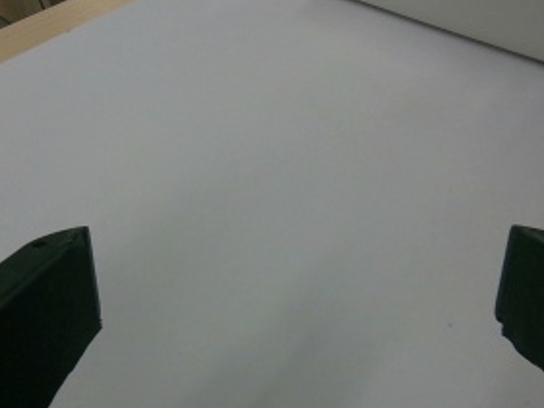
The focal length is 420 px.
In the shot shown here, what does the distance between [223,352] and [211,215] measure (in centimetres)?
7.6

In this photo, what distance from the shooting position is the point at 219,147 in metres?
0.26

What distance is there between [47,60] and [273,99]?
182mm

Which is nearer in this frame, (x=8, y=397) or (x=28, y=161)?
(x=8, y=397)

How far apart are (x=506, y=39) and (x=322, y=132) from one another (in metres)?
0.17

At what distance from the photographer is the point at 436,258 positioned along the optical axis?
0.694 feet

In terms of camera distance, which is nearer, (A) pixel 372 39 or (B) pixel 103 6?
(A) pixel 372 39

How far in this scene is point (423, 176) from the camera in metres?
0.25

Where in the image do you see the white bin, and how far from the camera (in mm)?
(510,16), 302 mm

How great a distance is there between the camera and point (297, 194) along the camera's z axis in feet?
0.78

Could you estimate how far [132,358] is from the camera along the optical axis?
0.18 meters

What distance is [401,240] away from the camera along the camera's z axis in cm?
21.8

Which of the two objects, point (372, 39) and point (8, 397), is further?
point (372, 39)

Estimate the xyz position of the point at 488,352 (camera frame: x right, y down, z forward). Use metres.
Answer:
(0.093, 0.064, 0.181)

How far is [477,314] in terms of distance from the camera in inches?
7.55

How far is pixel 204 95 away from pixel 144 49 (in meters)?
0.08

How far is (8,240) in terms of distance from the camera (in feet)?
0.70

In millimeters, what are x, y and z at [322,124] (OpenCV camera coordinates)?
(33, -52, 277)
